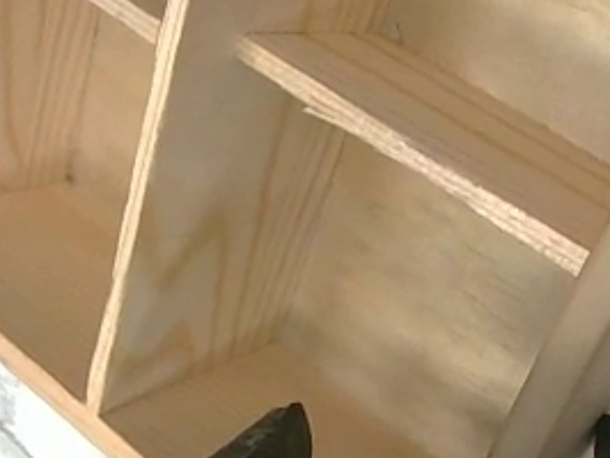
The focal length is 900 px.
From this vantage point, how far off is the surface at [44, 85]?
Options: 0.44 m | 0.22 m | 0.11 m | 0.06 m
0.22 m
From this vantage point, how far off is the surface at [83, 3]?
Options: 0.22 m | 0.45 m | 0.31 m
0.22 m
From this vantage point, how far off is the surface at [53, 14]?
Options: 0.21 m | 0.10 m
0.21 m
